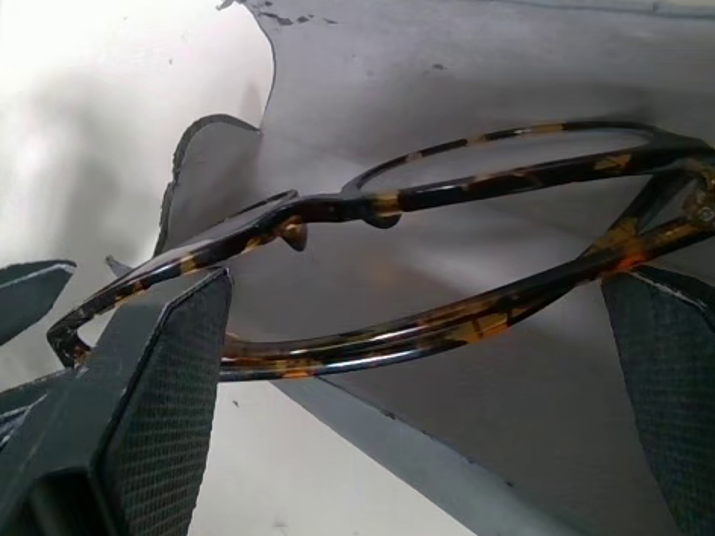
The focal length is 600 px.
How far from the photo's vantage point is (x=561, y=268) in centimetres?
8.9

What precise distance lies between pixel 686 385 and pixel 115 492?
68 millimetres

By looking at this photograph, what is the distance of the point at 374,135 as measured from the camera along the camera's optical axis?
13.7 centimetres

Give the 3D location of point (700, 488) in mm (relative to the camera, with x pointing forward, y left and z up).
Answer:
(74, -42, -27)

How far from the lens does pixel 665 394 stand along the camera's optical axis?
0.267ft

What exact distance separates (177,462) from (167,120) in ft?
0.494

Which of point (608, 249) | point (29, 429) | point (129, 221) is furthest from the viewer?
point (129, 221)

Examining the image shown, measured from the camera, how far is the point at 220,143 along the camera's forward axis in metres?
0.170

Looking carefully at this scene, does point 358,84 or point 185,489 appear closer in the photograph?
point 185,489

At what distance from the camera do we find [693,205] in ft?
0.289

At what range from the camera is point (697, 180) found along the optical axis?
0.291 feet

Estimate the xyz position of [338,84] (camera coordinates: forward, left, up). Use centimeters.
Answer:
(14.3, 0.4, 4.5)

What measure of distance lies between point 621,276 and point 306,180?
0.082 meters

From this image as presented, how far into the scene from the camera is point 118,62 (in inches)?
8.66

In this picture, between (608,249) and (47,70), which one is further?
(47,70)

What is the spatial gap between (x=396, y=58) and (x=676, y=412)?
0.090 m

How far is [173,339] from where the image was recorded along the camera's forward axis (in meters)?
0.075
